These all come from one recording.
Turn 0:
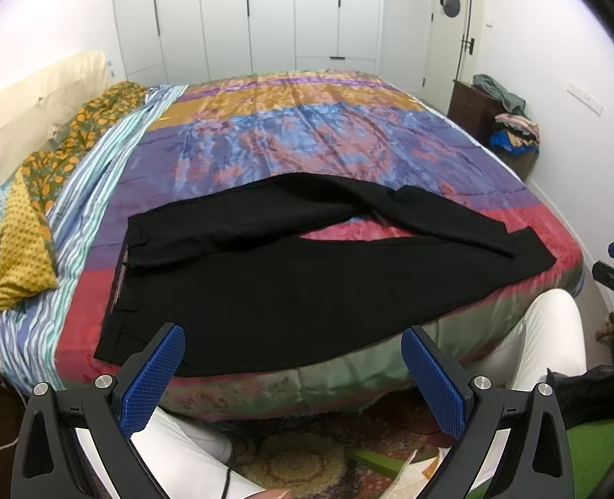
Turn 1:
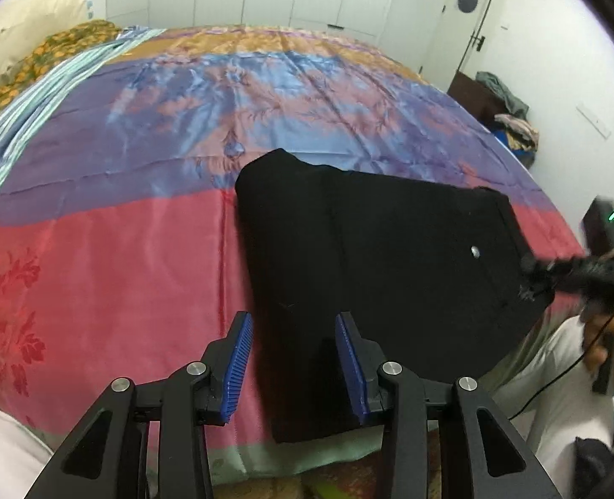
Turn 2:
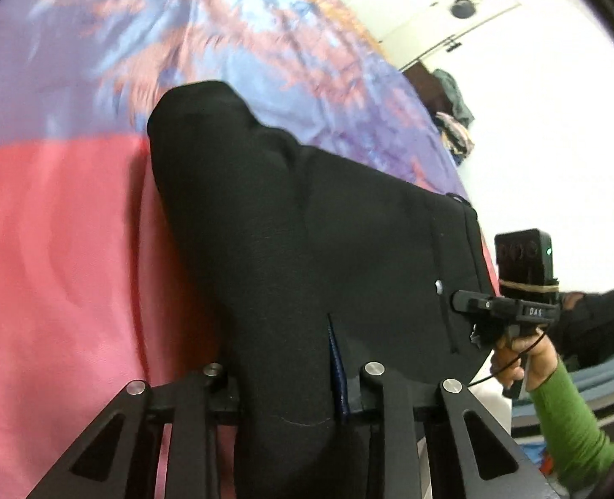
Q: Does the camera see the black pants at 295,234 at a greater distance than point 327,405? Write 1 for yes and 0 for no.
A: 1
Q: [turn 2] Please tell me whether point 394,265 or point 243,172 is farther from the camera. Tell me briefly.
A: When point 394,265 and point 243,172 are compared by camera distance, the farther is point 394,265.
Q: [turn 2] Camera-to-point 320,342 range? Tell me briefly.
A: Point 320,342 sits 89 millimeters from the camera.
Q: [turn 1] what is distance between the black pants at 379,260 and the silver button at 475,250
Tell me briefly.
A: distance from the black pants at 379,260 to the silver button at 475,250 is roughly 113 millimeters
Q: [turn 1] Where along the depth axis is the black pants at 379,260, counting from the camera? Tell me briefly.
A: The black pants at 379,260 appears at a camera distance of 190 millimeters.
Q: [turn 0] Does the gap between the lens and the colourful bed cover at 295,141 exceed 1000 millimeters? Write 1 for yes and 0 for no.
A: 0
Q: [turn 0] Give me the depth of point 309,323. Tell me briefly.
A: Along the camera's viewing axis, point 309,323 is 338 millimeters out.
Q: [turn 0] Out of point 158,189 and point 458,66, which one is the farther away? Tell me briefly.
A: Between point 158,189 and point 458,66, the object deeper in the scene is point 458,66.
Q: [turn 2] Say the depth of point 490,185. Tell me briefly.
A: Point 490,185 sits 1599 millimeters from the camera.
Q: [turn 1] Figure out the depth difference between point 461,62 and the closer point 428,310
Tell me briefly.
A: The distance from the camera to point 461,62 exceeds that to point 428,310 by 1636 millimeters.
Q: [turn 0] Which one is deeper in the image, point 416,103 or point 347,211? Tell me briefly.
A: Of point 347,211 and point 416,103, the one farther from the camera is point 416,103.
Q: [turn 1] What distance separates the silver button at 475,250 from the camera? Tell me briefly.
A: The depth of the silver button at 475,250 is 215 millimeters.
